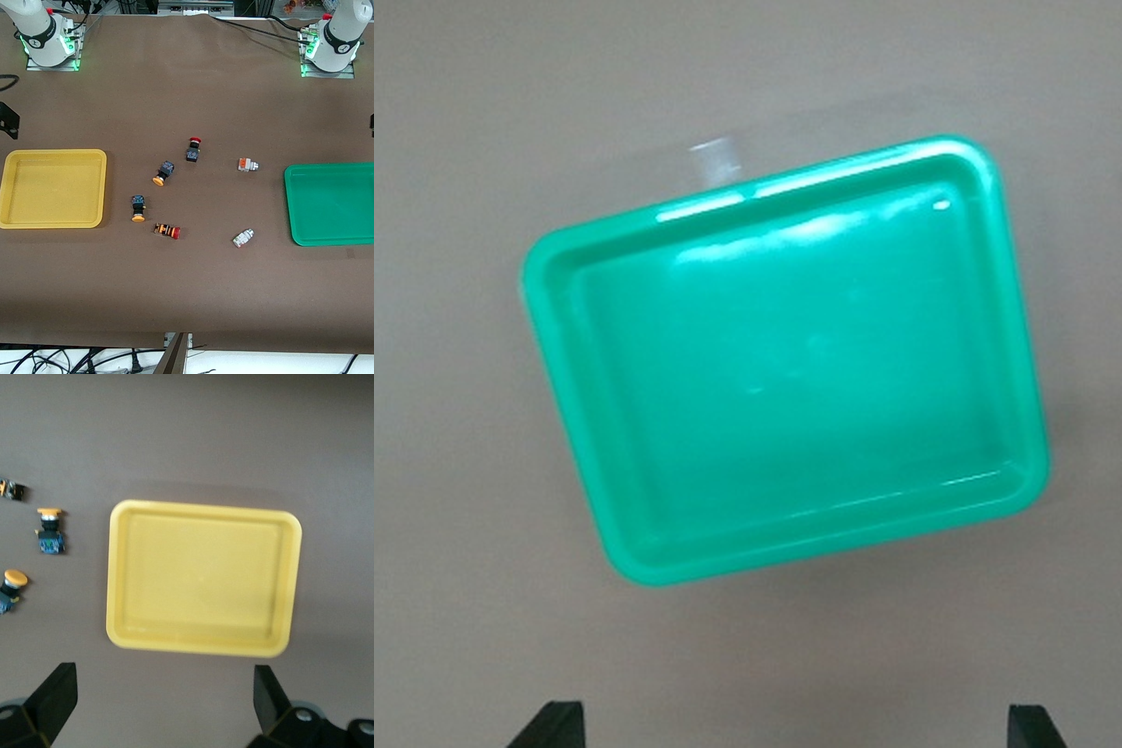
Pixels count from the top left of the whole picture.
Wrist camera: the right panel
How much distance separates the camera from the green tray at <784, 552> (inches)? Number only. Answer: 22.0
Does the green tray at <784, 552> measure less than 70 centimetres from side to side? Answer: yes
